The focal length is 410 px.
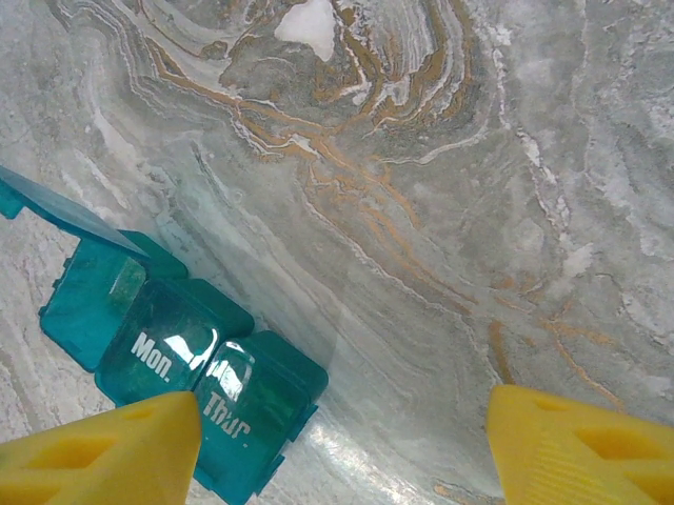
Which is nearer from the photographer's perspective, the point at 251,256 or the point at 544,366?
the point at 544,366

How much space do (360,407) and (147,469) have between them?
0.066 metres

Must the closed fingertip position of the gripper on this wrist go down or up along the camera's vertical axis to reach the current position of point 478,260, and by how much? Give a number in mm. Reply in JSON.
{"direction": "up", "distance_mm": 33}

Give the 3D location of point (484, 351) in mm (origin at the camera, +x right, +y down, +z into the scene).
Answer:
(41, 28, 114)

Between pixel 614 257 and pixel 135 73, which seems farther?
pixel 135 73

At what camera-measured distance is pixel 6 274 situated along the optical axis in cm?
15.9

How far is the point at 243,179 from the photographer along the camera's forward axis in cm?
13.3

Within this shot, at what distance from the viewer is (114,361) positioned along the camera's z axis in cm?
11.6

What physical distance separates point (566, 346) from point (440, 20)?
9.8cm

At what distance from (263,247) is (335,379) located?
0.153ft

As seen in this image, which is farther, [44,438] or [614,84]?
[614,84]

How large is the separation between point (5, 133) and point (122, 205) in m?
0.064

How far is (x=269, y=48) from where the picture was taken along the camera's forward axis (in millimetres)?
132

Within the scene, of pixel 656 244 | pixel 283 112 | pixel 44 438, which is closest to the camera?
pixel 44 438

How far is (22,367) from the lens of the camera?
0.156m

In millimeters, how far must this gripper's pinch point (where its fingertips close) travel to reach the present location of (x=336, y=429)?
36

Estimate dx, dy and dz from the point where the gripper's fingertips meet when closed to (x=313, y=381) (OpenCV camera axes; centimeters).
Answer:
(-0.8, -0.1, 1.8)

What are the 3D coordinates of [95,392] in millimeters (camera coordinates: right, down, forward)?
(-88, 51, 147)

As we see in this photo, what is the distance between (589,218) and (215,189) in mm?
111

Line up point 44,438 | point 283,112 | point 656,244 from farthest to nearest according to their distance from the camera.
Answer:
point 283,112 → point 656,244 → point 44,438

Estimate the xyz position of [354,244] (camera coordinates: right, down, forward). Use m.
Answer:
(0.005, -0.003, 0.124)

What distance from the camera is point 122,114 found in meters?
0.146

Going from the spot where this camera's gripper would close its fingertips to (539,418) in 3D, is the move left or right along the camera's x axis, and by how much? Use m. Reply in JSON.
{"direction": "right", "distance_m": 0.035}

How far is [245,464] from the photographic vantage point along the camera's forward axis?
0.107 meters

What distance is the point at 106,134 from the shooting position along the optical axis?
14.8cm

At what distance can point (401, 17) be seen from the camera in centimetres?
12.1

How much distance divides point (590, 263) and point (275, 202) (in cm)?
9.1
